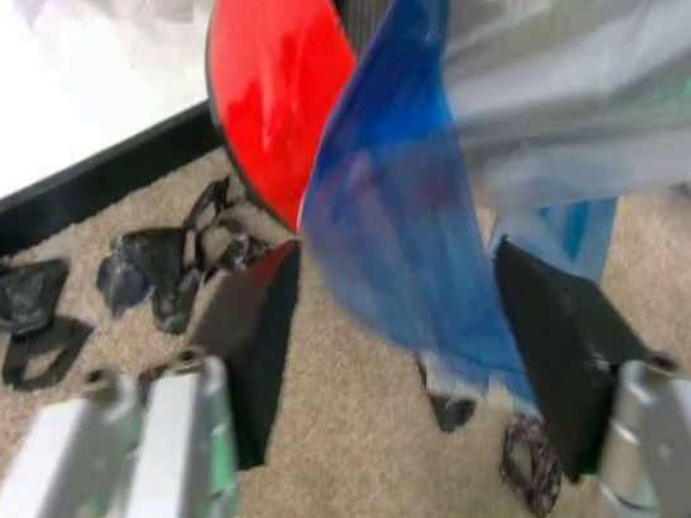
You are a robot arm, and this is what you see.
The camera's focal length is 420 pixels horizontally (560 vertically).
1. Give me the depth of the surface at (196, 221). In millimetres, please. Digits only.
455
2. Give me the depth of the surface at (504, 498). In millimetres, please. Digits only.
362
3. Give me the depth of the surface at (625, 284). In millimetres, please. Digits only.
479
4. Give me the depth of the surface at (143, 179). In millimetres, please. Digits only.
458
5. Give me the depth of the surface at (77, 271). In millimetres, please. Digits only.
418
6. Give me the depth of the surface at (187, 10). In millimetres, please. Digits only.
297
